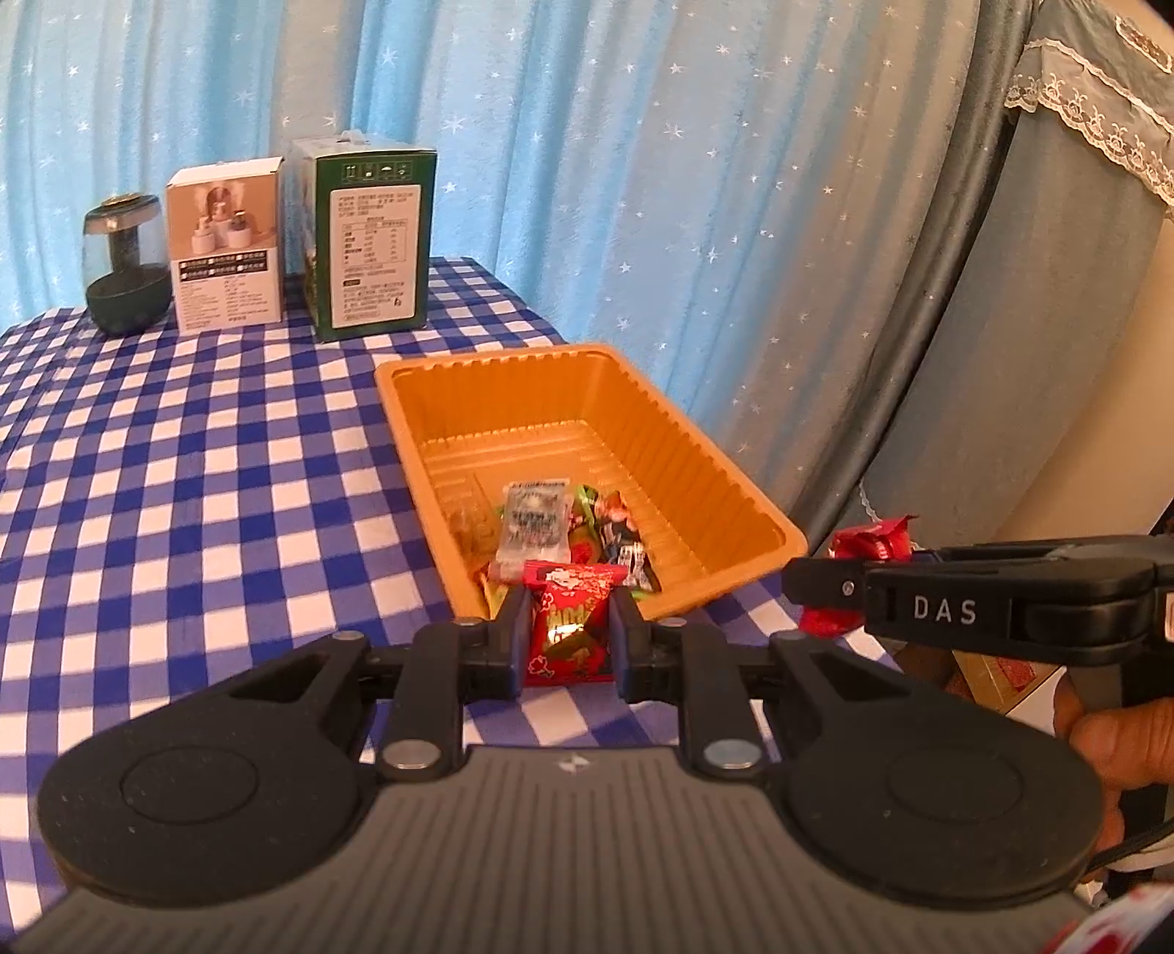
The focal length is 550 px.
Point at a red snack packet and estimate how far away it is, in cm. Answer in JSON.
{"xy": [569, 643], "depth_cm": 14.3}
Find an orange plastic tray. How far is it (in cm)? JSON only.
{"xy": [475, 422], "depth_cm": 45.6}
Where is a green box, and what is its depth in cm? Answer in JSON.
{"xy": [365, 190], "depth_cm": 46.5}
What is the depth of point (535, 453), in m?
0.457
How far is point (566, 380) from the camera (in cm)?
48.1
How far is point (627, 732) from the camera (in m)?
0.274
